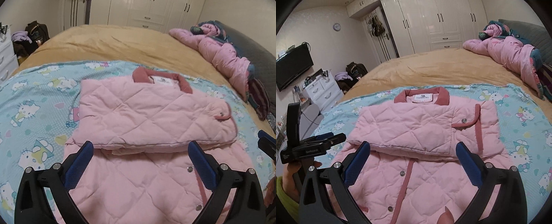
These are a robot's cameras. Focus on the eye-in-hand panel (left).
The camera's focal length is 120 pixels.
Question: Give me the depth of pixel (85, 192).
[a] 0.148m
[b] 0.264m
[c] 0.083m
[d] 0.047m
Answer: a

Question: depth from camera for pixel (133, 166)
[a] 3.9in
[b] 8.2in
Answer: b

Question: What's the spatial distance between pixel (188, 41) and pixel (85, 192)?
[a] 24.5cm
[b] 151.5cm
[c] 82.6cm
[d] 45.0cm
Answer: b

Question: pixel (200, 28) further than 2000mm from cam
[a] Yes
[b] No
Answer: b

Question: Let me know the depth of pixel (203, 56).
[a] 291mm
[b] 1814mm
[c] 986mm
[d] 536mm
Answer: c

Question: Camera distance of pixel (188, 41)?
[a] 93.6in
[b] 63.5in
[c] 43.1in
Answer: c

